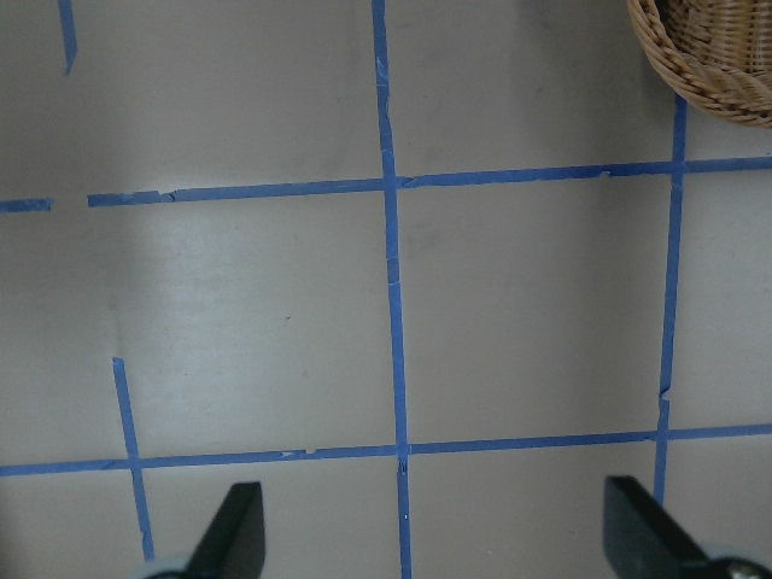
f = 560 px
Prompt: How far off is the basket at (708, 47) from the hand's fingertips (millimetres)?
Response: 427 mm

